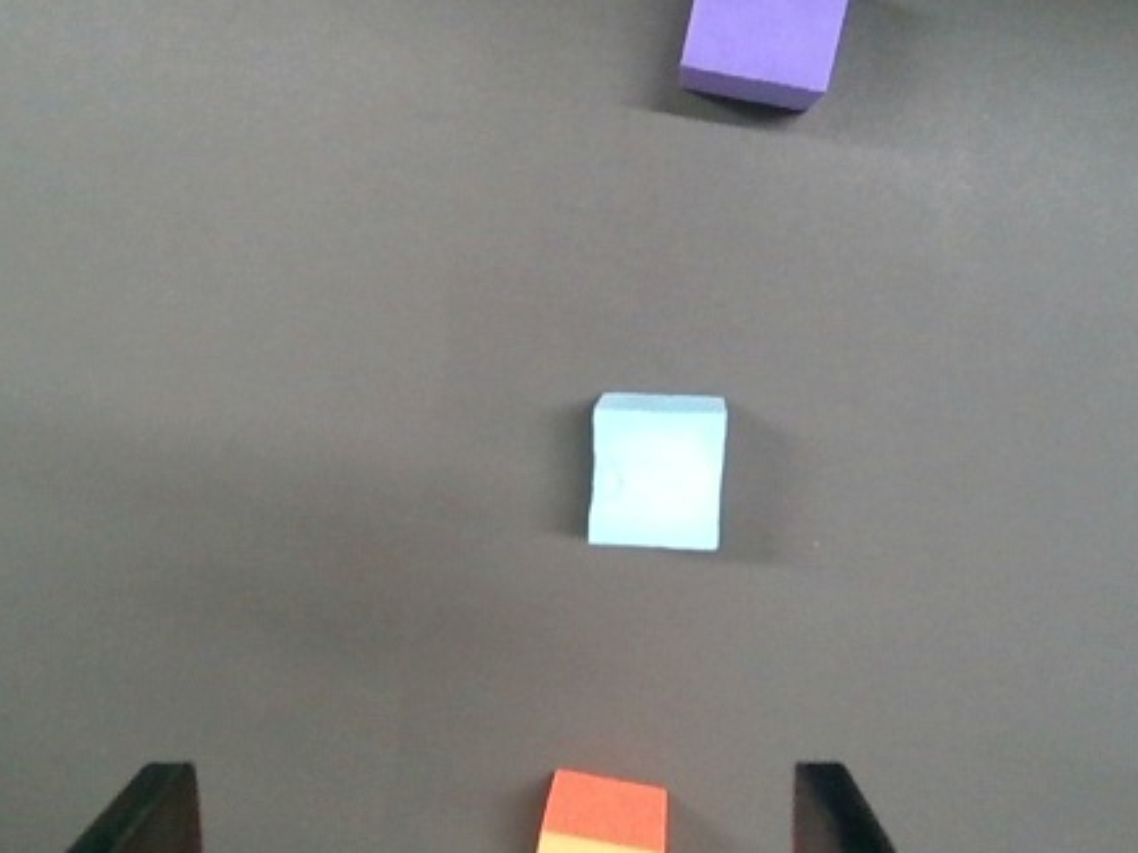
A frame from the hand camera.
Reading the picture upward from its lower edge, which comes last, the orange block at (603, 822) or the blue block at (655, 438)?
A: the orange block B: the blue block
B
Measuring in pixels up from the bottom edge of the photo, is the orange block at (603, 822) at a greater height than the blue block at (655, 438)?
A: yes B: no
B
